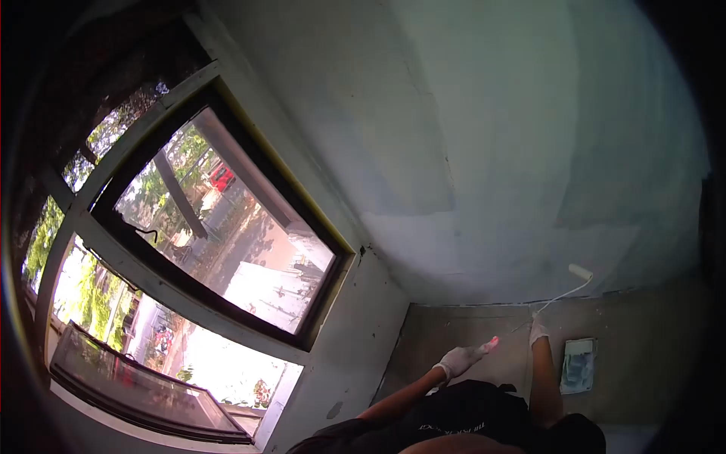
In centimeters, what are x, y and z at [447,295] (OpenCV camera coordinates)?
(57.9, 43.3, 147.4)

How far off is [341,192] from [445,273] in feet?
2.67

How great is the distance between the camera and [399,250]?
113.3 cm

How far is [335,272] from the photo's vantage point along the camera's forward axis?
1048 mm

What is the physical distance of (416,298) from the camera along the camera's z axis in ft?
5.02

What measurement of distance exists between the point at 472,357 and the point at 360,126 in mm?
728

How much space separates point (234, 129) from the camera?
0.60 metres

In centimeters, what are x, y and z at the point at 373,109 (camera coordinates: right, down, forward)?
(2.9, -33.7, 58.0)

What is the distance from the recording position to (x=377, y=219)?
0.98m

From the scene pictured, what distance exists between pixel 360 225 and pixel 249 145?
587 millimetres

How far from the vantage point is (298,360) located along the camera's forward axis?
805 mm

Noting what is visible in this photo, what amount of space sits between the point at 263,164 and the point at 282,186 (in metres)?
0.10

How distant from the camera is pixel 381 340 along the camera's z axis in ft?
4.33

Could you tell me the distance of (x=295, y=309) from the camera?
2.61 meters

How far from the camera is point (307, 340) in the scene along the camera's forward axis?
86.6 cm

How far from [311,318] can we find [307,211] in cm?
45.3

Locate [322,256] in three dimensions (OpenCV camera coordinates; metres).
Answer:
(-0.258, 0.161, 1.464)
